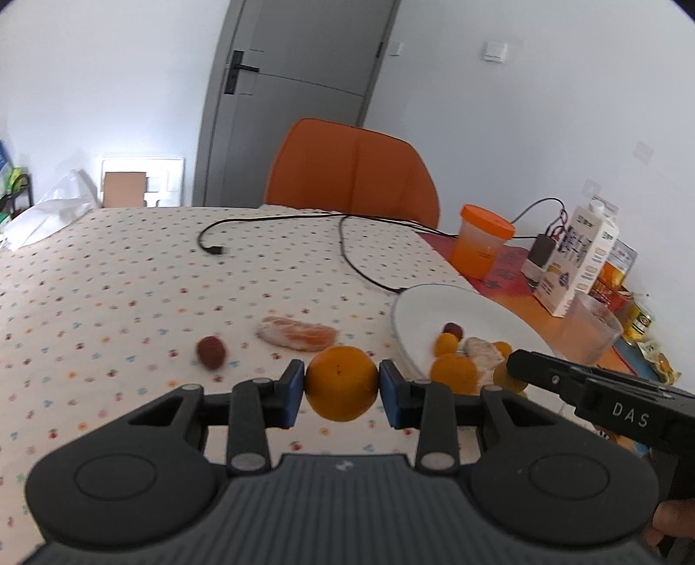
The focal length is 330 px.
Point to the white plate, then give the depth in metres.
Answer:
[456,304], 0.375 metres

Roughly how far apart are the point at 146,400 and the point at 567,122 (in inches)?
43.46

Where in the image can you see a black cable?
(342,244)

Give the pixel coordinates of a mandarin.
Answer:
(342, 383)

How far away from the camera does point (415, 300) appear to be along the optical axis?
0.344m

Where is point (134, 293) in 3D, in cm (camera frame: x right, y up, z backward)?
(-21.1, -0.3, -27.8)

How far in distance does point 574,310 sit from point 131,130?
181.4 centimetres

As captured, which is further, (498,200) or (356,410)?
(498,200)

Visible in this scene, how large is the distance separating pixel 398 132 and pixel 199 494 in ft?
5.325

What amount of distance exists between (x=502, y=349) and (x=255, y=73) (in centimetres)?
162.7

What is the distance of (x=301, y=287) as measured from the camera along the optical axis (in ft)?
1.193

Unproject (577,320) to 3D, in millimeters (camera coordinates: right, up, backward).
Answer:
(287, -37, -319)

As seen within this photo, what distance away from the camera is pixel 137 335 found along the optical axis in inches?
9.35

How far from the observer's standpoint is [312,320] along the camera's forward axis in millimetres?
324

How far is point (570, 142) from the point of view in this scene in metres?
0.692

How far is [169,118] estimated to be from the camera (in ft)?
4.192

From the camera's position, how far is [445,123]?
114.4 centimetres

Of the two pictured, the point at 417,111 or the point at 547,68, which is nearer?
the point at 547,68

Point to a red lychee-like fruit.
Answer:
(212,352)

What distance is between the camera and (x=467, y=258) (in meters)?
0.524

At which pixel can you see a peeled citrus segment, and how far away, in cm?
(300, 333), 27.4 cm

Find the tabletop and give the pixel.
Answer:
(130, 270)

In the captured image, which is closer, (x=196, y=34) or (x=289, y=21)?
(x=196, y=34)
